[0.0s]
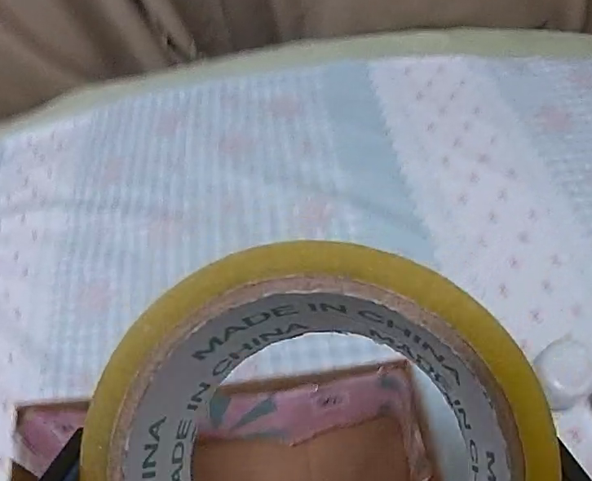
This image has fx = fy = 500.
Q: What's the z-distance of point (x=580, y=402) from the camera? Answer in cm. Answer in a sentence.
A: From where the picture was taken, point (x=580, y=402) is about 37.7 centimetres away.
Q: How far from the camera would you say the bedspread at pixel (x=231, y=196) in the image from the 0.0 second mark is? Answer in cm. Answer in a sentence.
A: The range from the camera to the bedspread at pixel (x=231, y=196) in the image from the 0.0 second mark is 57.1 centimetres.
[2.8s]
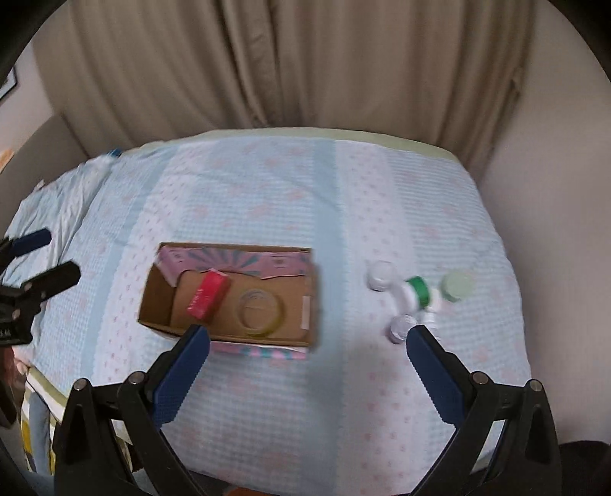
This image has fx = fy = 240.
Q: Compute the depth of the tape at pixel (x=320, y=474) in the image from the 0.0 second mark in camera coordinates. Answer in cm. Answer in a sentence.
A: The distance from the camera to the tape at pixel (x=320, y=474) in the image from the 0.0 second mark is 37.2 centimetres.
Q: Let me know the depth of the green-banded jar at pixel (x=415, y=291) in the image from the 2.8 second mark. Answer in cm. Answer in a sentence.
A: Along the camera's viewing axis, the green-banded jar at pixel (x=415, y=291) in the image from the 2.8 second mark is 40.1 centimetres out.
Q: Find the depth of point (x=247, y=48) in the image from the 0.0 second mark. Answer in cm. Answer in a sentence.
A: The distance between the lens and point (x=247, y=48) in the image from the 0.0 second mark is 88.1 centimetres.
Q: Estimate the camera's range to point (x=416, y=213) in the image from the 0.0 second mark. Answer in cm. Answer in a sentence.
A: The estimated depth of point (x=416, y=213) in the image from the 0.0 second mark from the camera is 52.0 centimetres.
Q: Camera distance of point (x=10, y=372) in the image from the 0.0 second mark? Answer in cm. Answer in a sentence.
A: Point (x=10, y=372) in the image from the 0.0 second mark is at a depth of 47.2 centimetres.
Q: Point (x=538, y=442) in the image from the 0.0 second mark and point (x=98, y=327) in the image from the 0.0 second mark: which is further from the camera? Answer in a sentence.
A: Of the pair point (x=538, y=442) in the image from the 0.0 second mark and point (x=98, y=327) in the image from the 0.0 second mark, the one farther out is point (x=98, y=327) in the image from the 0.0 second mark.
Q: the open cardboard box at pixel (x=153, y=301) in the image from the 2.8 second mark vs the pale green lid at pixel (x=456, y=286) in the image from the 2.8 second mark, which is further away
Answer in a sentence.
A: Looking at the open cardboard box at pixel (x=153, y=301) in the image from the 2.8 second mark and the pale green lid at pixel (x=456, y=286) in the image from the 2.8 second mark, the one further back is the pale green lid.
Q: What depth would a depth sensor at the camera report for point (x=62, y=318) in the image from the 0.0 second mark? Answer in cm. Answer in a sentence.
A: In camera coordinates, point (x=62, y=318) in the image from the 0.0 second mark has a depth of 50.4 centimetres.
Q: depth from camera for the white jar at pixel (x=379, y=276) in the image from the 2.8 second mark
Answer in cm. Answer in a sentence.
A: Seen from the camera, the white jar at pixel (x=379, y=276) in the image from the 2.8 second mark lies at a depth of 44.2 centimetres.
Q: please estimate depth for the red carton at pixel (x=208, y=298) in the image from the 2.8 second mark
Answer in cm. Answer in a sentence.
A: The z-distance from the camera to the red carton at pixel (x=208, y=298) in the image from the 2.8 second mark is 42.2 centimetres.
